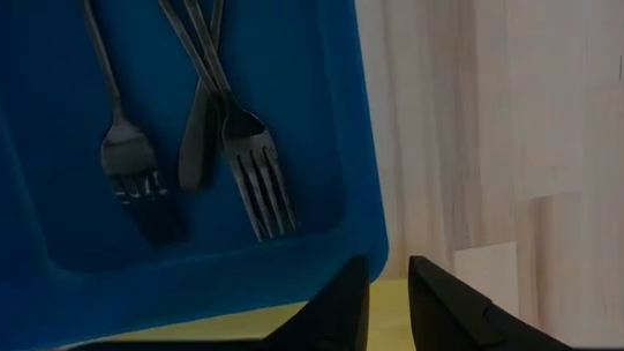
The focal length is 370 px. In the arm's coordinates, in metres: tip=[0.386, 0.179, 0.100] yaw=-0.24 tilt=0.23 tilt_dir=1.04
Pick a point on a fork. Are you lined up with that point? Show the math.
Fork: at (249, 148)
Where the gripper would land: (369, 220)
Error right in the picture ≈ -0.065 m
Error up in the picture ≈ 0.042 m
Picture right, in the arm's axes = (cos(yaw), sin(yaw)) = (cos(-0.24), sin(-0.24)) = (0.971, -0.238)
Picture up, in the arm's axes = (-sin(yaw), cos(yaw)) = (0.238, 0.971)
Move = error right × picture right + error up × picture up = -0.065 × (0.971, -0.238) + 0.042 × (0.238, 0.971) = (-0.053, 0.056) m
Goal = tip + move = (0.386, 0.179) + (-0.053, 0.056) = (0.333, 0.235) m
Length of the move = √((-0.053)² + 0.056²) = 0.077 m
Lined up (within 0.02 m)? 0.077 ≥ 0.02, so no
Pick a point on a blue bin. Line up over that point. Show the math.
Blue bin: at (85, 284)
Where the gripper would land: (369, 220)
Error right in the picture ≈ -0.154 m
Error up in the picture ≈ -0.030 m
Picture right, in the arm's axes = (cos(yaw), sin(yaw)) = (cos(-0.24), sin(-0.24)) = (0.971, -0.238)
Picture up, in the arm's axes = (-sin(yaw), cos(yaw)) = (0.238, 0.971)
Move = error right × picture right + error up × picture up = -0.154 × (0.971, -0.238) + (-0.030) × (0.238, 0.971) = (-0.157, 0.008) m
Goal = tip + move = (0.386, 0.179) + (-0.157, 0.008) = (0.229, 0.187) m
Length of the move = √((-0.157)² + 0.008²) = 0.157 m
Already lined up (within 0.02 m)? 0.157 ≥ 0.02, so no
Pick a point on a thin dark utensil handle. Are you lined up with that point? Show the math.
Thin dark utensil handle: at (90, 17)
Where the gripper would land: (369, 220)
Error right in the picture ≈ -0.137 m
Error up in the picture ≈ 0.105 m
Picture right, in the arm's axes = (cos(yaw), sin(yaw)) = (cos(-0.24), sin(-0.24)) = (0.971, -0.238)
Picture up, in the arm's axes = (-sin(yaw), cos(yaw)) = (0.238, 0.971)
Move = error right × picture right + error up × picture up = -0.137 × (0.971, -0.238) + 0.105 × (0.238, 0.971) = (-0.108, 0.135) m
Goal = tip + move = (0.386, 0.179) + (-0.108, 0.135) = (0.278, 0.314) m
Length of the move = √((-0.108)² + 0.135²) = 0.173 m
Lined up (within 0.02 m)? 0.173 ≥ 0.02, so no
